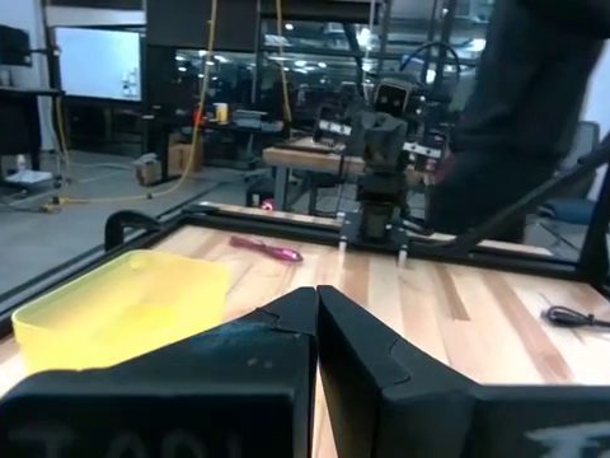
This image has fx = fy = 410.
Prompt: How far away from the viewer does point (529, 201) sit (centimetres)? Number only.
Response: 70.0

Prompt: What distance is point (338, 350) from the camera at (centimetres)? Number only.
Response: 8.0

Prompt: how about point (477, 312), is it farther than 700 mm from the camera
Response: no

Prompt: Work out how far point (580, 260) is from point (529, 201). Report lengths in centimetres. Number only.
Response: 14.1

